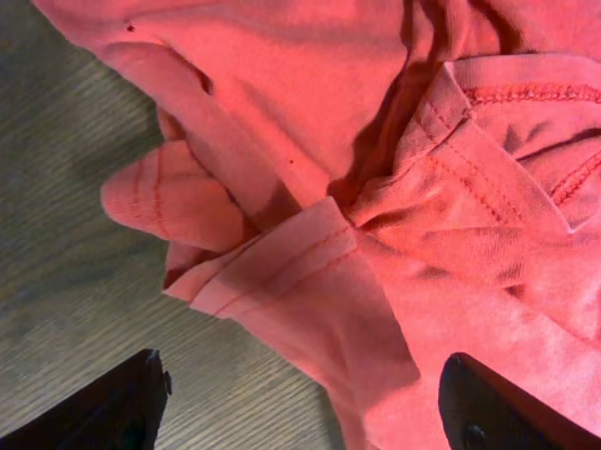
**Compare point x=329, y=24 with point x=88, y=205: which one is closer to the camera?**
It looks like point x=329, y=24 is nearer.

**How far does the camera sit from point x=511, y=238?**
That's 0.133 m.

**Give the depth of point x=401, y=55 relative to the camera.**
It's roughly 0.132 m from the lens.

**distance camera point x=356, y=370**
0.118 m.

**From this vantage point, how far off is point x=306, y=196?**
Maybe 0.130 m.

